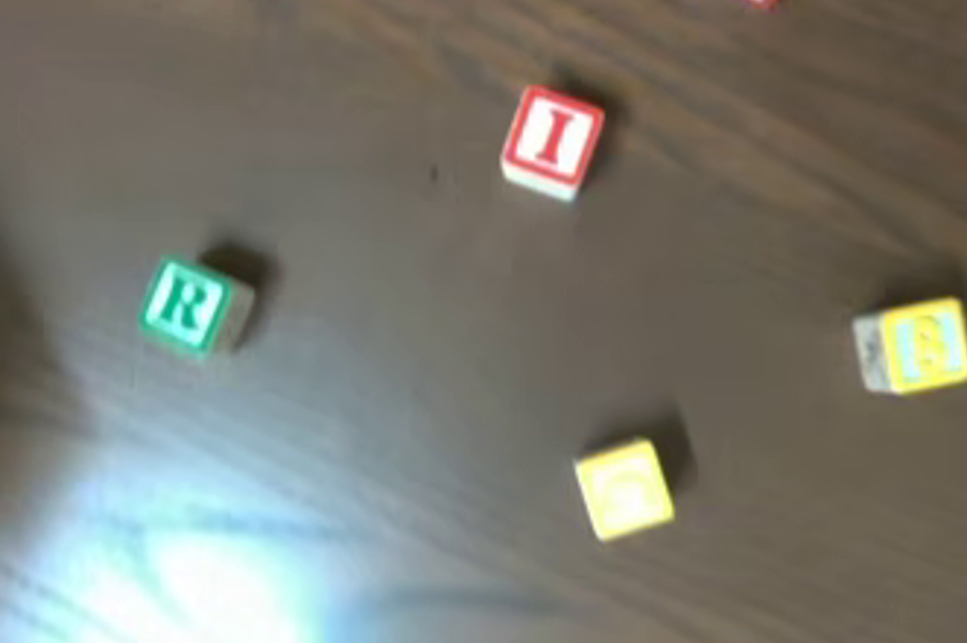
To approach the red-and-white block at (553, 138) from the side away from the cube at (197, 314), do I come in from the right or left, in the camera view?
right
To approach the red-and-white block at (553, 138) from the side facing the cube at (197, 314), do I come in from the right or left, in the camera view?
left
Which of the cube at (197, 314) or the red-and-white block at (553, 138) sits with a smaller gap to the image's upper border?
the red-and-white block
